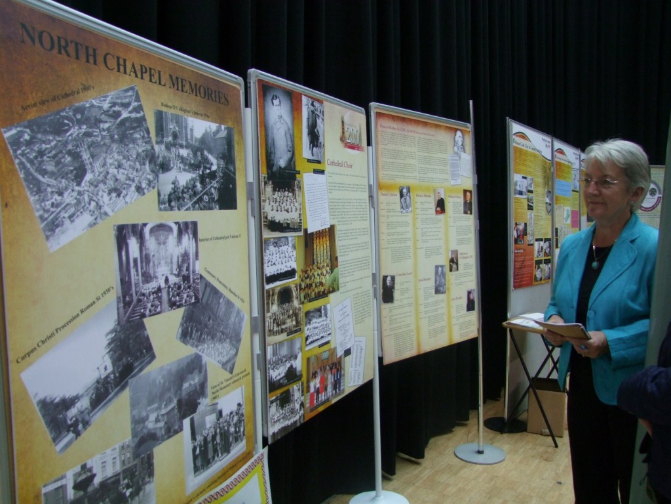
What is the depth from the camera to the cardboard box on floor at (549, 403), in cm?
330.7
